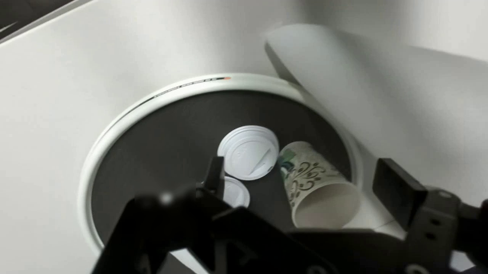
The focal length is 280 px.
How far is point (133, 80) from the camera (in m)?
0.345
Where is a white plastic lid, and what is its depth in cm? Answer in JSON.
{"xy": [248, 147], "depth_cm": 39.3}
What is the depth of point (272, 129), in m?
0.403
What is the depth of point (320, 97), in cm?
33.1
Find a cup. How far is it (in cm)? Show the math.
Position in the image: (324, 198)
Opposite edges: (286, 192), (345, 178)
Size in the image = √((345 − 286)² + (192 − 178)²) = 61 px
Physical size ≈ 7.4 cm
Distance from the camera = focal length × physical size ÷ size in the image = 280 × 7.4 ÷ 61 = 34.0 cm
